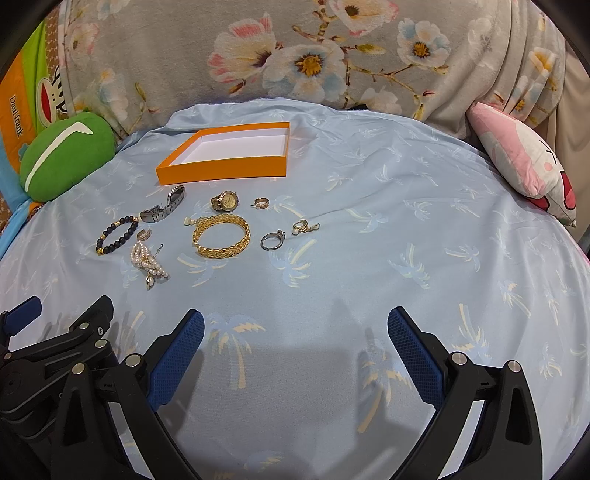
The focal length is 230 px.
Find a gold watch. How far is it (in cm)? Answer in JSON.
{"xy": [225, 201], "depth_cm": 24.5}
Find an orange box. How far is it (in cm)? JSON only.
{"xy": [221, 171], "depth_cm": 30.5}
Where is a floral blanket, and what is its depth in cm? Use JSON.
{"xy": [312, 54], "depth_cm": 41.3}
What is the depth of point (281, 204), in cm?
26.3
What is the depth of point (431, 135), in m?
0.502
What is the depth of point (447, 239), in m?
0.218
